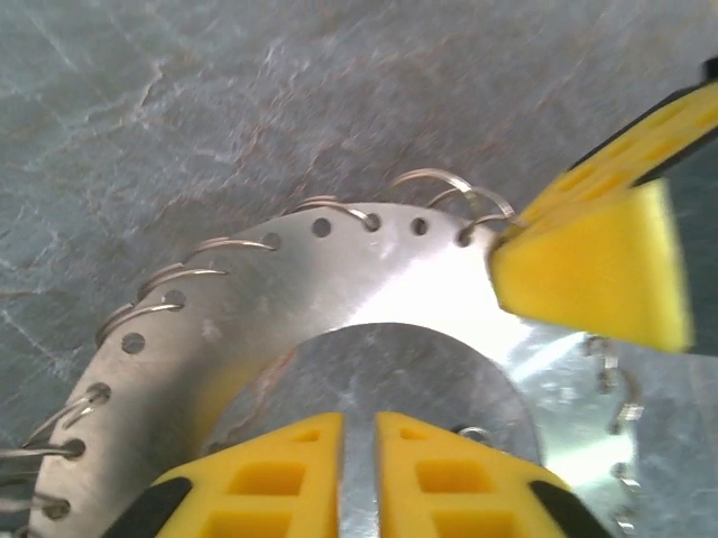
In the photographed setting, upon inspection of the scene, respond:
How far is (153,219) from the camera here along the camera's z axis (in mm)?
130

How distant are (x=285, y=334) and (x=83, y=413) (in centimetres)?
4.2

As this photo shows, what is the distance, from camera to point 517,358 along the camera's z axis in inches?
4.31

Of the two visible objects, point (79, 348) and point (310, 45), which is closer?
point (79, 348)

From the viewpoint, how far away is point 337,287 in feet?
0.323

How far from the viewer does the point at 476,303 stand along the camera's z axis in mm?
107

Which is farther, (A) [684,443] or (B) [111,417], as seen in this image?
(A) [684,443]

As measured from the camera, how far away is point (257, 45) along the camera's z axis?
0.553 ft

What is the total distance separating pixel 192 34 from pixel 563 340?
158 mm

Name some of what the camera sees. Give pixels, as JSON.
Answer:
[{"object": "keyring", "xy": [337, 263]}]

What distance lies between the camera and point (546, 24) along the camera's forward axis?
277mm

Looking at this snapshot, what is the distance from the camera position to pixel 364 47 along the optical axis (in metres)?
0.195

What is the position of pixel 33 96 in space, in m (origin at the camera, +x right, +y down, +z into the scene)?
(-0.093, -0.050, 0.126)

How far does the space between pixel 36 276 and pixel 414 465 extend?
0.346 ft

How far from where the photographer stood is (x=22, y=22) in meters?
0.132

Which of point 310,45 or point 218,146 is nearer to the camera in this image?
point 218,146

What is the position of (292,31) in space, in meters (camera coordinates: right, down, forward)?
(-0.025, -0.097, 0.179)
